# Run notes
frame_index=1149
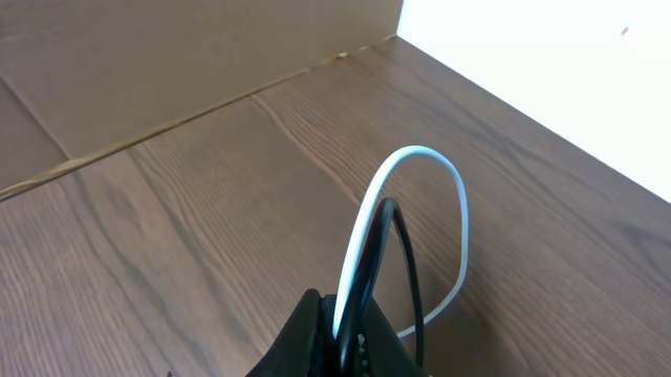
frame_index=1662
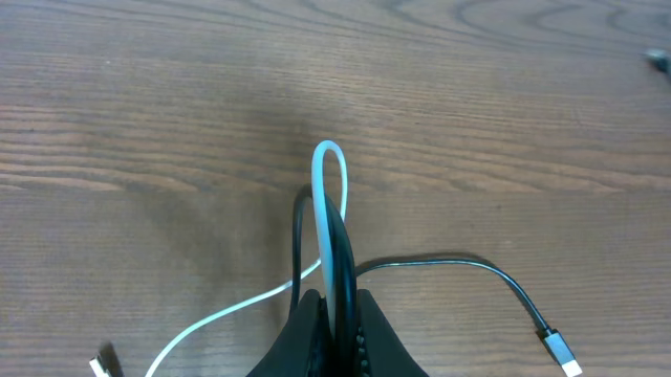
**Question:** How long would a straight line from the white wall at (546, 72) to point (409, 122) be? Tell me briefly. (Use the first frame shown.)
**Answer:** Approximately 22 cm.

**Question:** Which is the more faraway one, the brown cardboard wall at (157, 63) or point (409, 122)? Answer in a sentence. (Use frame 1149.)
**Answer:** Point (409, 122) is farther.

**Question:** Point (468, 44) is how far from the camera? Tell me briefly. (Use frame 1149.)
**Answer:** 59 cm or so.

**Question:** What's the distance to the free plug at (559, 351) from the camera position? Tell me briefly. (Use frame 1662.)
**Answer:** Looks like 29 cm.

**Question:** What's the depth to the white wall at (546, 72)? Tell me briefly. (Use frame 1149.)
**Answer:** 52 cm from the camera.

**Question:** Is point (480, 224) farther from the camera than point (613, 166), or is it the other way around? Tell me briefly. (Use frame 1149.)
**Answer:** Probably point (613, 166).

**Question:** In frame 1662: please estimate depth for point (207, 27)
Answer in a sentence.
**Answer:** Point (207, 27) sits about 37 cm away.

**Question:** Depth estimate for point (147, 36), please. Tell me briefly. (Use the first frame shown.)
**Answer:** About 40 cm from the camera.

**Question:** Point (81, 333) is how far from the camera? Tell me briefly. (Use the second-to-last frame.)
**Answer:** Estimated at 32 cm.

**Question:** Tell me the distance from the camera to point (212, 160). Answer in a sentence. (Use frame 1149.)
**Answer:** I'd say 46 cm.

